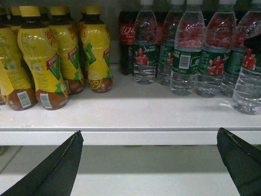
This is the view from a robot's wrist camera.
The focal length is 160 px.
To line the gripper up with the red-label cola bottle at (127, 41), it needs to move 1.0 inches left.
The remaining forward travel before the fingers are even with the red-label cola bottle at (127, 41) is 17.0 inches.
